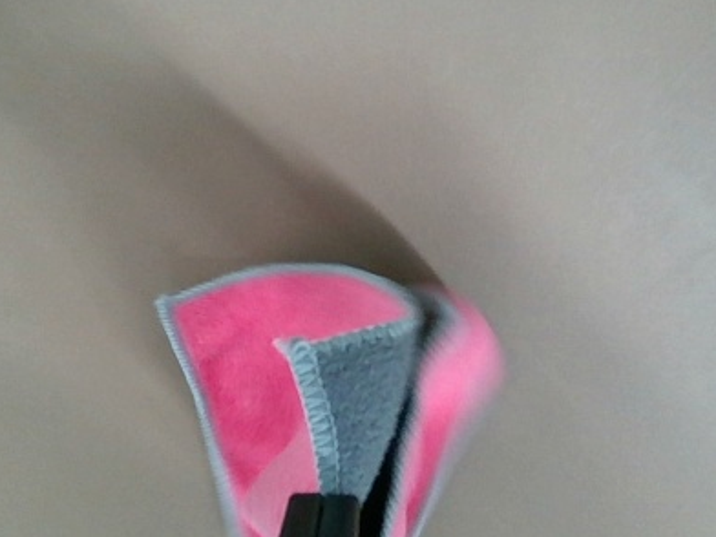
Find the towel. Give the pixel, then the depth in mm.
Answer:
(315, 397), 171 mm

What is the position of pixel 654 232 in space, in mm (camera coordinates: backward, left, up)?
(-312, -132, 16)

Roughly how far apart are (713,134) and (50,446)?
339 millimetres

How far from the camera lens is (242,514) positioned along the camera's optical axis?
1.128 feet

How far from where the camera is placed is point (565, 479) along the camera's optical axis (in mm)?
368

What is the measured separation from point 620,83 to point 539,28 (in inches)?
1.62

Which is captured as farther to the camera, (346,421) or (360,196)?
(360,196)

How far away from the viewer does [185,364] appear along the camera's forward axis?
12.56 inches

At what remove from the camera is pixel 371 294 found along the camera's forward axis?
1.000ft

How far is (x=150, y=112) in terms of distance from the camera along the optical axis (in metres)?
0.284

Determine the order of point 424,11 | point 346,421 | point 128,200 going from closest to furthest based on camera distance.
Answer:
point 346,421 → point 424,11 → point 128,200

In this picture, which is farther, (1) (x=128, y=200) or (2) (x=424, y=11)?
(1) (x=128, y=200)

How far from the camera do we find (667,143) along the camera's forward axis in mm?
296

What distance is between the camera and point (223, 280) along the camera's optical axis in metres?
0.313

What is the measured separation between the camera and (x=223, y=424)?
1.061ft

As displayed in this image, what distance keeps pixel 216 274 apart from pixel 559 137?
0.159 metres

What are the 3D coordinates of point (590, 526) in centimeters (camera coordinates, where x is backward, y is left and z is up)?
(-38.2, -12.8, -14.2)

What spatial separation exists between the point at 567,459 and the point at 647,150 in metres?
0.163
